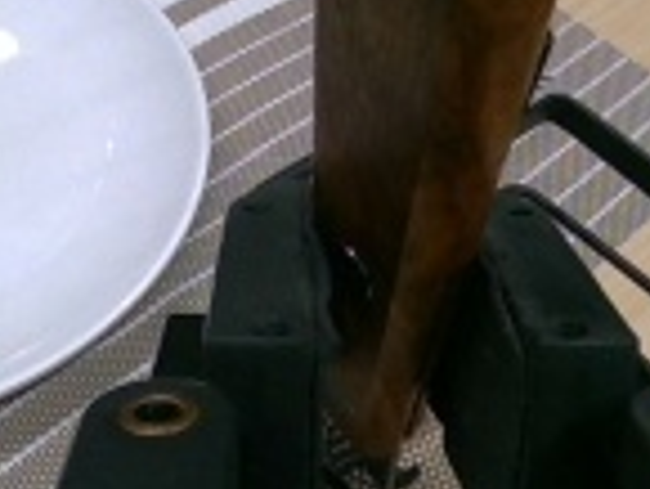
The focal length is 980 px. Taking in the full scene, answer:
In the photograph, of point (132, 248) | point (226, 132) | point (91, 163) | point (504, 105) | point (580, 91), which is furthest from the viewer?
point (580, 91)

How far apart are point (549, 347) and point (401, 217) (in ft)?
0.05

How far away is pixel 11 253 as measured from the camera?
0.906 ft

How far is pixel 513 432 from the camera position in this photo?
80 millimetres

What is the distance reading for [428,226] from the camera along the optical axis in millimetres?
81

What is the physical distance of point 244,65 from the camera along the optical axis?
340 mm

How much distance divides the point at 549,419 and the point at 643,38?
33.2 centimetres

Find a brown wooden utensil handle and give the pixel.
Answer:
(450,20)

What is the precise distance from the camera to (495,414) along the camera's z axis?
8.5cm

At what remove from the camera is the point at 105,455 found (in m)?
0.07

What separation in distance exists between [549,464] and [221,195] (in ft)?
0.76

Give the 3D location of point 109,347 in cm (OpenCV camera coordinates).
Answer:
(-5.9, 2.8, 26.8)

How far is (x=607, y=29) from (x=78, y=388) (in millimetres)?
245

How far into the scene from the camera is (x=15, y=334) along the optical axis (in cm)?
25.6

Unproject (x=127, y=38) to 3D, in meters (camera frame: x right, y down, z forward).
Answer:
(-0.066, -0.069, 0.321)

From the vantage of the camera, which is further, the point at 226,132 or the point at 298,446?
the point at 226,132

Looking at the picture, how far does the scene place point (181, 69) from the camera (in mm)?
311

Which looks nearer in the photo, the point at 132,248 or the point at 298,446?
the point at 298,446
